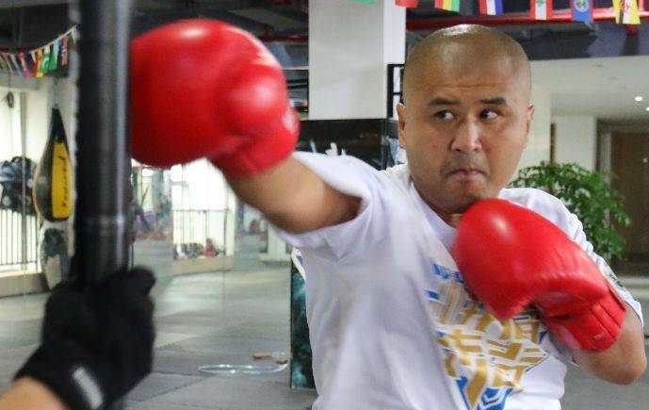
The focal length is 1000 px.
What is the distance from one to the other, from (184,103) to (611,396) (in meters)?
5.95

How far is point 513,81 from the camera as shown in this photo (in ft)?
5.34

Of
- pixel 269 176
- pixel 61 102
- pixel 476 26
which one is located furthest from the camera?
pixel 61 102

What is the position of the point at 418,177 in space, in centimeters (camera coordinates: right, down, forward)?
(15, -4, 164)

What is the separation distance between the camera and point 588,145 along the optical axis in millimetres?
18658

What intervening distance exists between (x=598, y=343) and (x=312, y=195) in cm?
55

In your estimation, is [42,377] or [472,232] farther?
[472,232]

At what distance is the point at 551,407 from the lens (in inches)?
63.0

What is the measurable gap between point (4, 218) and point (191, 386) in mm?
6974

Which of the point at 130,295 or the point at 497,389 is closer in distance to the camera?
the point at 130,295

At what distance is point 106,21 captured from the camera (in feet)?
2.69

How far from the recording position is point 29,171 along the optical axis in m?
12.1

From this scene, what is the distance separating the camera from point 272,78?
1.11 metres

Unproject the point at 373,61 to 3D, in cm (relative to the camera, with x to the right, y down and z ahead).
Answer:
(31, -93, 661)

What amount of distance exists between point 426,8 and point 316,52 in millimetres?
3342

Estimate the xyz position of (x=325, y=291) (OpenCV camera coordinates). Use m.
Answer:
(0.00, 0.14, 1.60)

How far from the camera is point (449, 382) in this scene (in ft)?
4.85

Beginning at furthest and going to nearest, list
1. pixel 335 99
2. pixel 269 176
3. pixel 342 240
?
1. pixel 335 99
2. pixel 342 240
3. pixel 269 176

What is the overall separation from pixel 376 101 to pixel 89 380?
19.1 ft

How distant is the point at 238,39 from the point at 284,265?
1486 centimetres

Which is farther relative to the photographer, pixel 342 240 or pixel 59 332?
pixel 342 240

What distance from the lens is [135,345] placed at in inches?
34.2

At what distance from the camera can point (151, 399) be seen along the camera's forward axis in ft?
20.3
